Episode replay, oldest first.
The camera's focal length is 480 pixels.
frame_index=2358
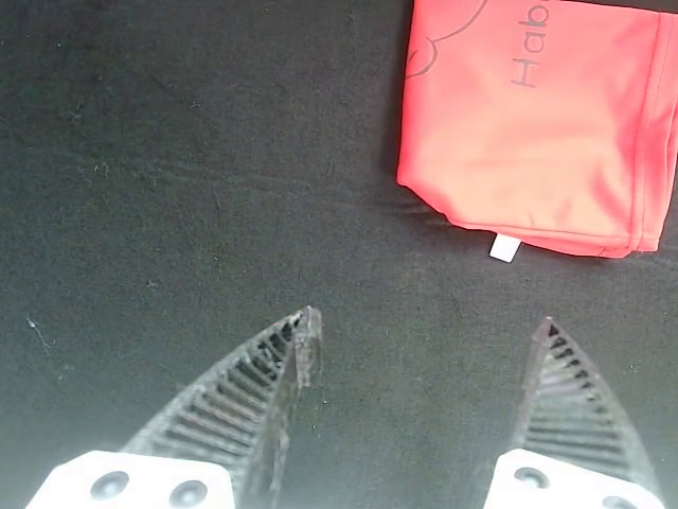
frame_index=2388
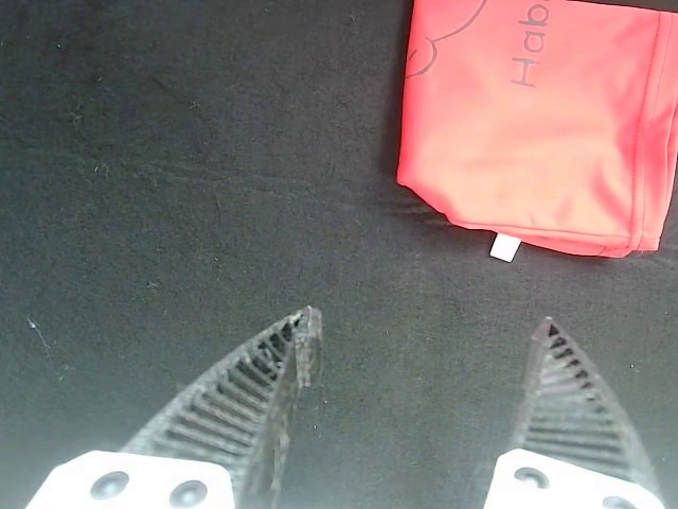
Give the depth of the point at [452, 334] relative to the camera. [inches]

11.9 inches.

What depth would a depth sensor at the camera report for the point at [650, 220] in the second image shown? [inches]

11.1 inches.

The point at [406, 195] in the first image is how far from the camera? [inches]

11.9 inches.

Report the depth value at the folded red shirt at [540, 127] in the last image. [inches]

11.2 inches.

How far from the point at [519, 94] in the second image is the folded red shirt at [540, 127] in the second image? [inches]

0.9 inches.

